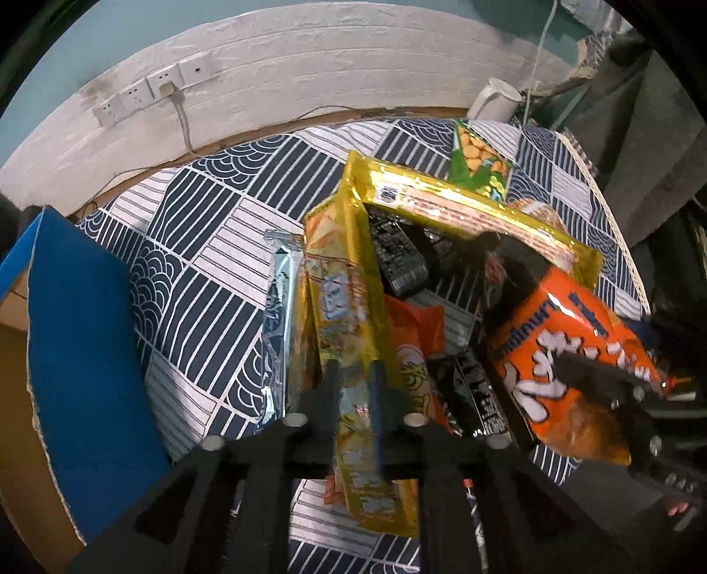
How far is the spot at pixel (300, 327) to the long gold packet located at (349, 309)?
38 mm
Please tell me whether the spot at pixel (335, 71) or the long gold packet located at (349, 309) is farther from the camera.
The spot at pixel (335, 71)
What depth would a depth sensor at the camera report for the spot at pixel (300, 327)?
162 mm
